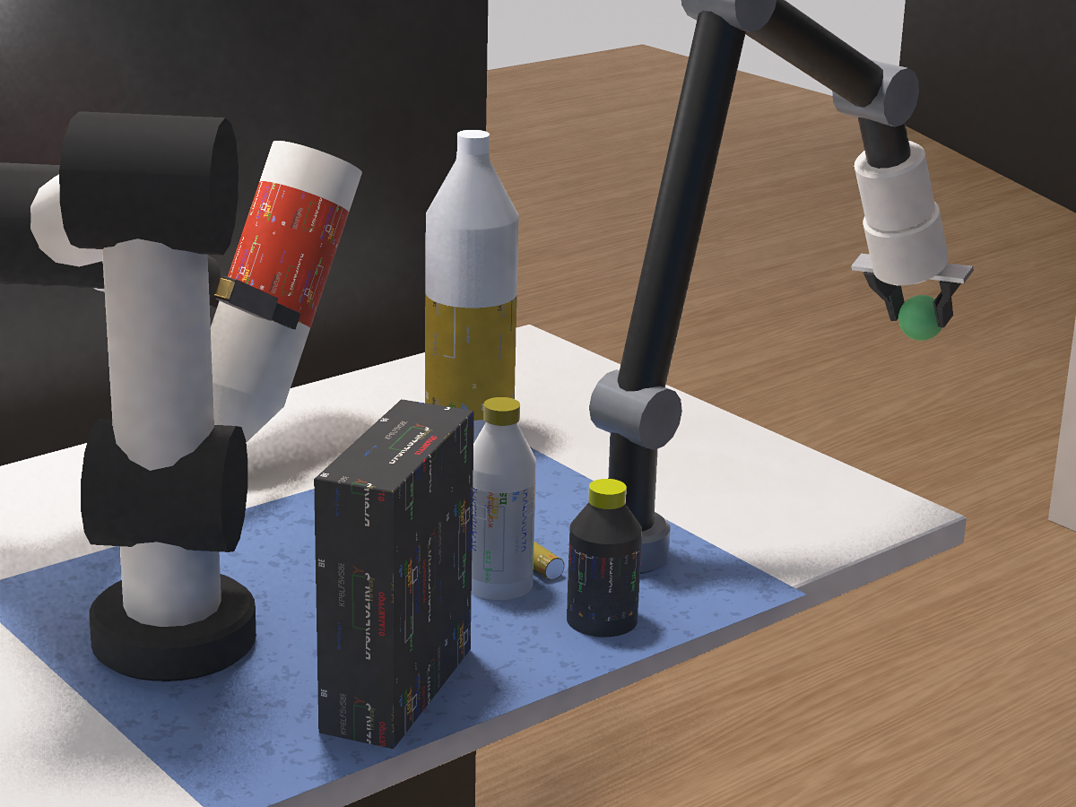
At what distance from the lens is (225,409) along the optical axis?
1.851 meters

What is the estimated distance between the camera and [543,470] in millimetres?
1938

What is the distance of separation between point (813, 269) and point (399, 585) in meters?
4.129

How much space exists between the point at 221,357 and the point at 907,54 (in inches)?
209.76

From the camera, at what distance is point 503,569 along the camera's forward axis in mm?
1683

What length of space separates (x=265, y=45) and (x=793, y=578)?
0.796 metres

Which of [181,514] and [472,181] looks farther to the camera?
[472,181]

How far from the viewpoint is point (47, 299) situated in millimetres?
2006

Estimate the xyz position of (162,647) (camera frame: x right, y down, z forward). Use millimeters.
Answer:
(-286, 187, 1542)

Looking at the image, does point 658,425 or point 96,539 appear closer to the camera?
point 96,539

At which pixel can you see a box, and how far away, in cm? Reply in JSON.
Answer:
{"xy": [393, 570], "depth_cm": 142.0}

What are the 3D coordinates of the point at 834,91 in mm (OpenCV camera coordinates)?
(265, -279, 1809)

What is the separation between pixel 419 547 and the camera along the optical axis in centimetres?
146.3

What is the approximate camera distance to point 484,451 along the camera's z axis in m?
1.654

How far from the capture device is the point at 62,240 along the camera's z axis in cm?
155.9

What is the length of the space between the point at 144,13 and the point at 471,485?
0.698 metres

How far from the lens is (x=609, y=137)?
21.801ft
